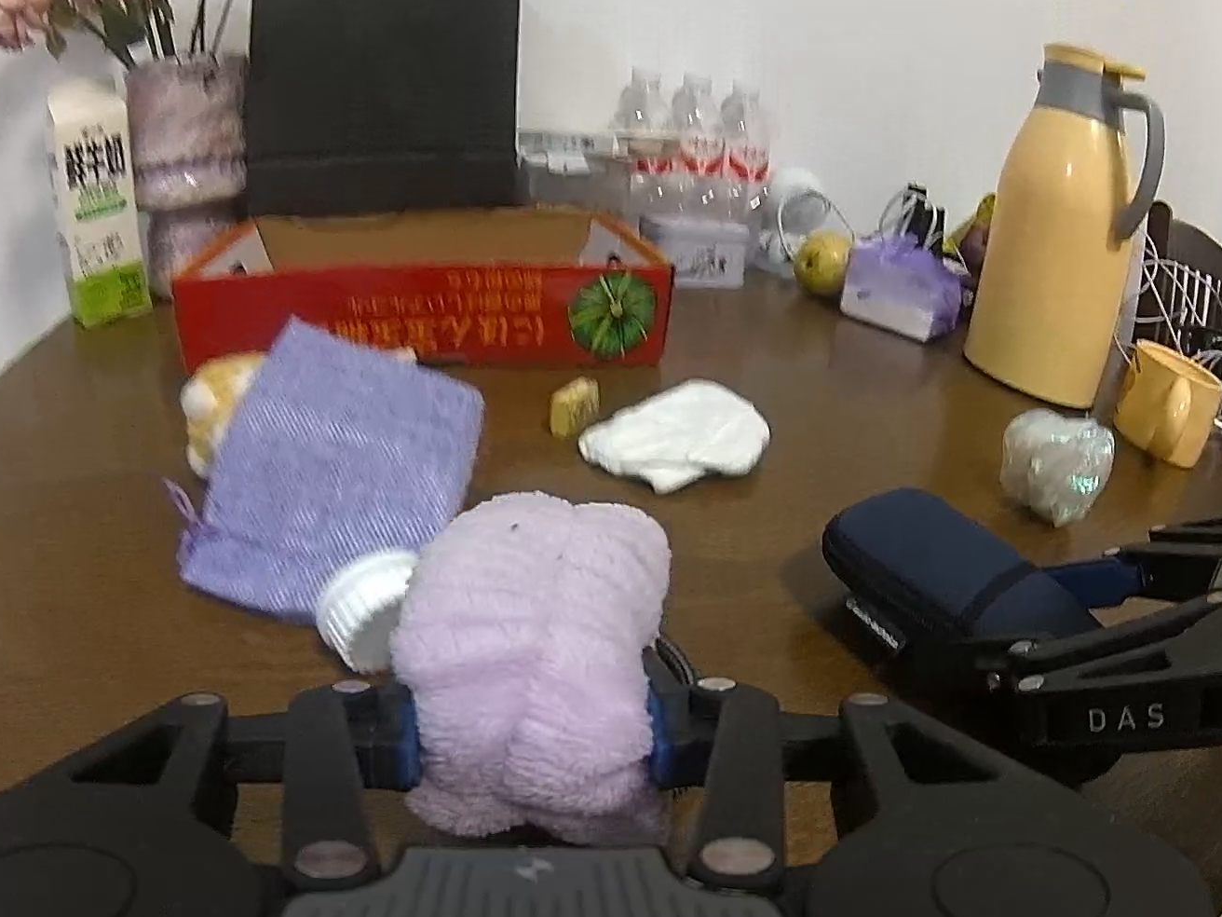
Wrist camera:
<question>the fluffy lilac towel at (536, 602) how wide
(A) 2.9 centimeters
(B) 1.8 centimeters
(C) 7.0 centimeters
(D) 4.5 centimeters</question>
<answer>D</answer>
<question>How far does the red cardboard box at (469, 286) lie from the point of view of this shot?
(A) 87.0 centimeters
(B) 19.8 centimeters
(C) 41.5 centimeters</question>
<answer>C</answer>
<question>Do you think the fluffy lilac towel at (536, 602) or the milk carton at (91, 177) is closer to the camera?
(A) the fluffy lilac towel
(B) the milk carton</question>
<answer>A</answer>
